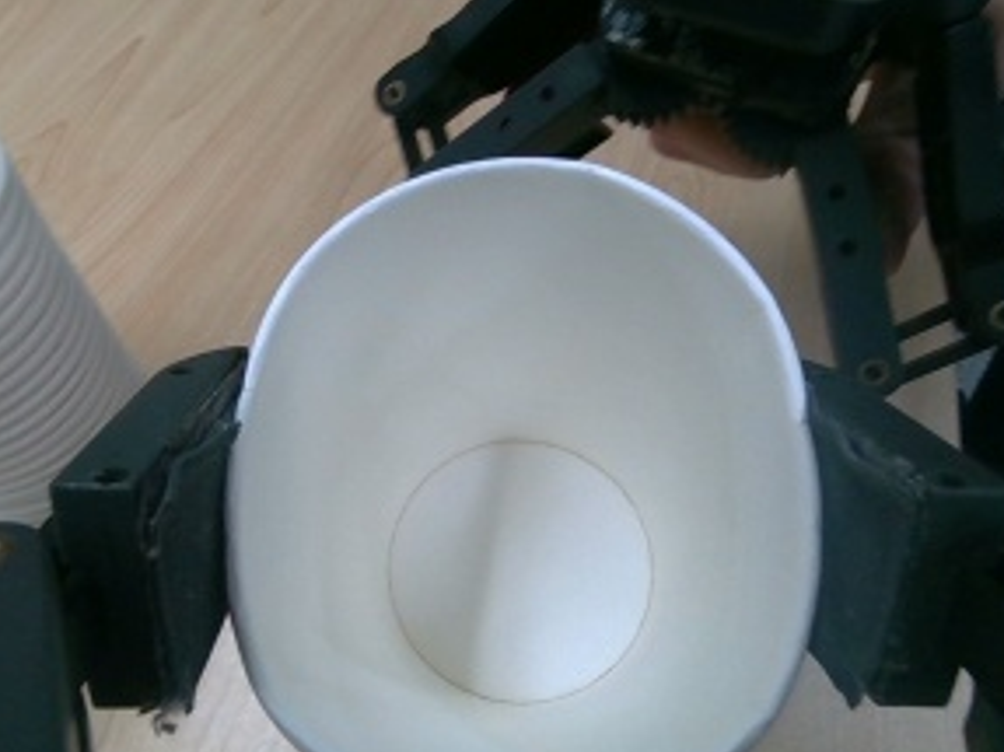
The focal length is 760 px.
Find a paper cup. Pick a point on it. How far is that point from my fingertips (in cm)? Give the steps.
Where the fingertips would meet: pixel (512, 463), depth ~ 11.4 cm
Paper cup: pixel (519, 501), depth ~ 13.3 cm
Forward = object depth - fingertip depth = 13.3 - 11.4 = 1.9 cm
Right of the fingertips ~ 0.3 cm
Down from the fingertips ~ 0.8 cm
Distance = sqrt(forward**2 + right**2 + down**2) = sqrt(1.9**2 + 0.3**2 + 0.8**2) = 2.1 cm
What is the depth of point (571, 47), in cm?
17.1
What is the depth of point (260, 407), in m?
0.096
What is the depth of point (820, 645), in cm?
8.9
